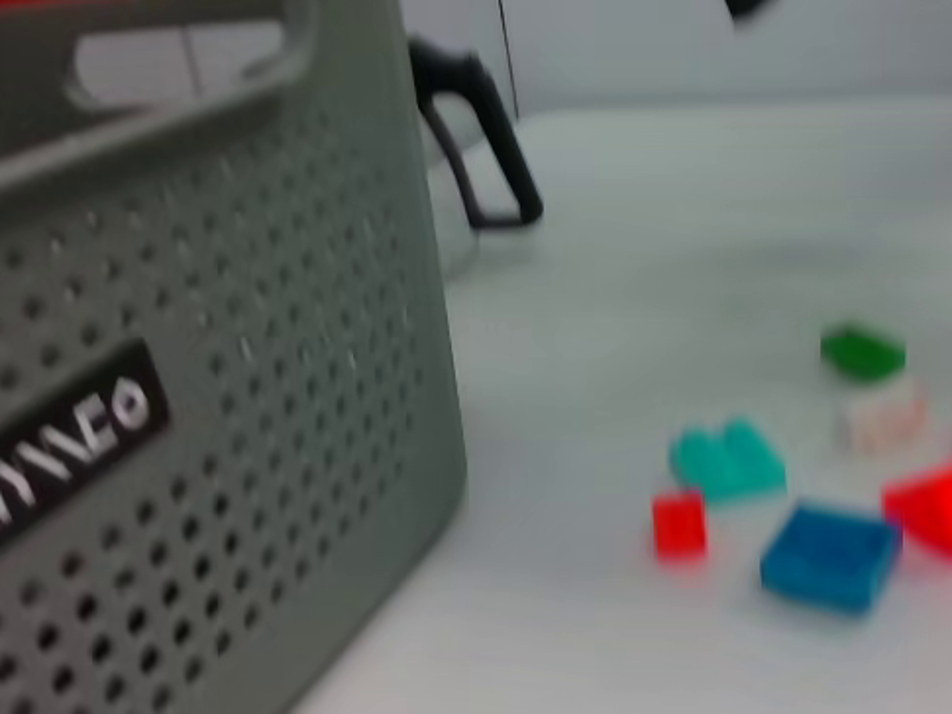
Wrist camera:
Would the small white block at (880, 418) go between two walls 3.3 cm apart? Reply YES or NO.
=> YES
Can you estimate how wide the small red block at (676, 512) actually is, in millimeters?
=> 15 mm
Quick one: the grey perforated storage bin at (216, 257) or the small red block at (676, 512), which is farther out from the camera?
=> the small red block
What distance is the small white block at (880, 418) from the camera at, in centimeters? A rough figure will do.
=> 41 cm
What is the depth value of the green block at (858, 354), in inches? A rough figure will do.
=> 18 in
